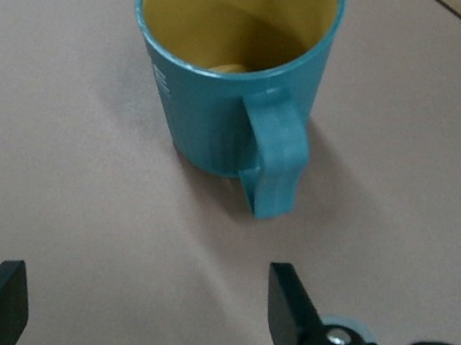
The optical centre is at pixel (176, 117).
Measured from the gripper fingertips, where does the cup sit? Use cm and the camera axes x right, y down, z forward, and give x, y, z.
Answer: (4.4, -12.2, 7.8)
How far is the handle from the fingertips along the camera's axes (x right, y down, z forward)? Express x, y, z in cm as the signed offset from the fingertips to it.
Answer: (4.8, -4.9, 0.4)
